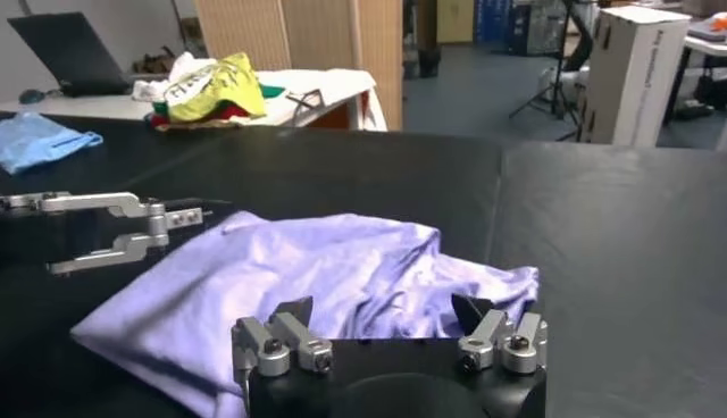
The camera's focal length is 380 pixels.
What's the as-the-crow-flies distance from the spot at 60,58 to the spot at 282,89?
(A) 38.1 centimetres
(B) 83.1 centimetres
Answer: B
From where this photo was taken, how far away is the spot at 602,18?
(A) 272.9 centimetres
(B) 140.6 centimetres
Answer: B
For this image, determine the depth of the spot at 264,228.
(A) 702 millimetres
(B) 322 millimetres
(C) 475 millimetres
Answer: B
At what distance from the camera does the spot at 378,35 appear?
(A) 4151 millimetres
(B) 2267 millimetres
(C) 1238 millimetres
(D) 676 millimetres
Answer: B
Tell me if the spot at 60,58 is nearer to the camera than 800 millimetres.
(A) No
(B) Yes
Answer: A
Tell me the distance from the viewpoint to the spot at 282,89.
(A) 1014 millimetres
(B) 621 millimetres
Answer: A
